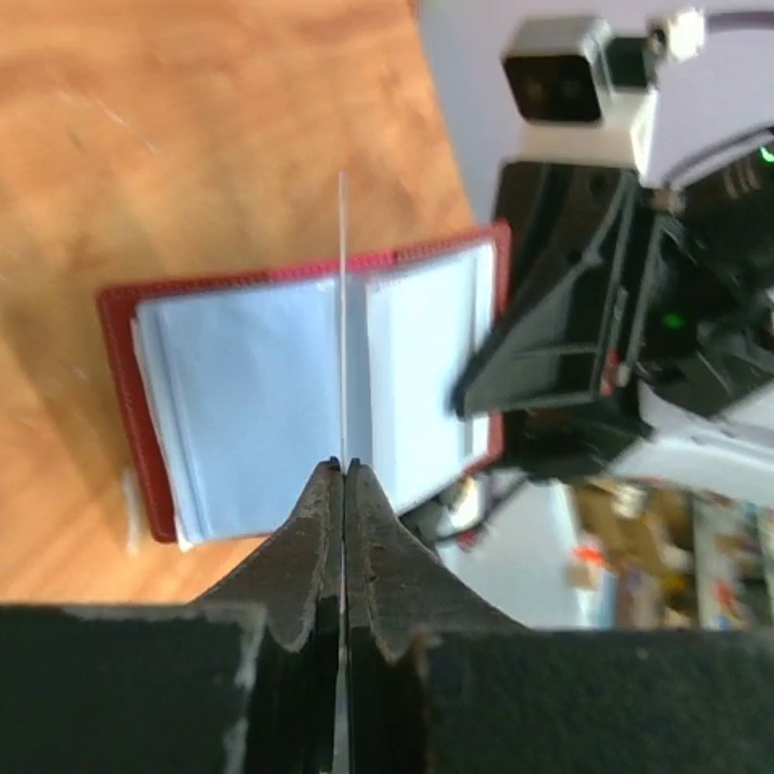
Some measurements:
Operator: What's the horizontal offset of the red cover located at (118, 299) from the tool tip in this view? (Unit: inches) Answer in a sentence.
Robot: For the fingers to line up with the red cover located at (118, 299), the hand should shift 2.8 inches to the left.
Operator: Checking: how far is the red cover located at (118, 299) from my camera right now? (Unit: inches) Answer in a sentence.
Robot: The camera is separated from the red cover located at (118, 299) by 8.5 inches.
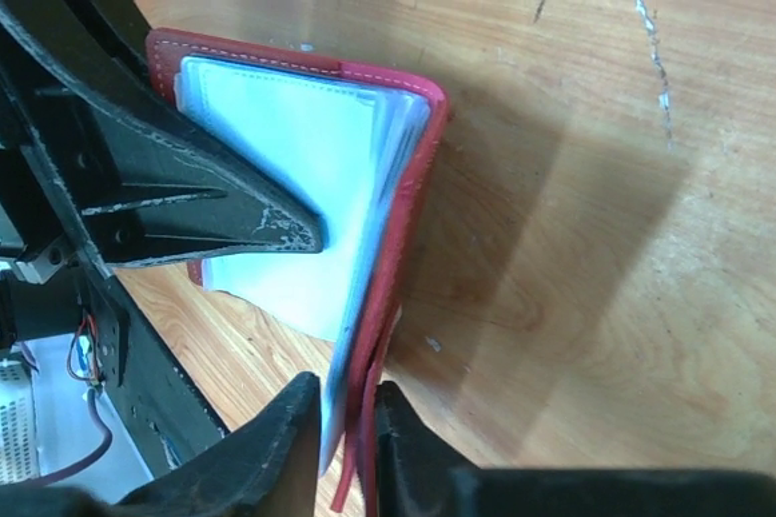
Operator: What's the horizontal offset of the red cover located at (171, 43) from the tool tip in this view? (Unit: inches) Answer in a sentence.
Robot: For the fingers to line up with the red cover located at (171, 43), the hand should shift 2.0 inches to the left.
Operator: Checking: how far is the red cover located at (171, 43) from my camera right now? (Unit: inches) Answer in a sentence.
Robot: The camera is separated from the red cover located at (171, 43) by 6.5 inches.
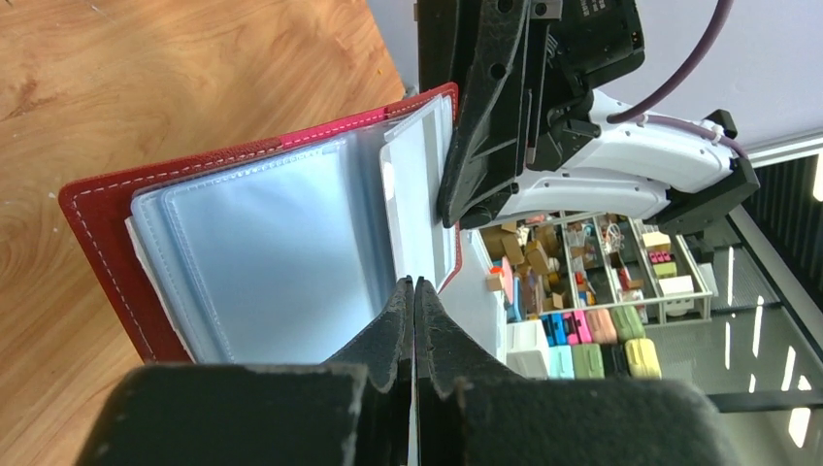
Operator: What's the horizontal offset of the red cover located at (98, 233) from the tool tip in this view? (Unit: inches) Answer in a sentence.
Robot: For the fingers to line up with the red cover located at (98, 233), the hand should shift 2.8 inches to the left.
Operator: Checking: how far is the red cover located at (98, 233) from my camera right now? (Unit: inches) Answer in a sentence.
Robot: The camera is separated from the red cover located at (98, 233) by 3.7 inches.
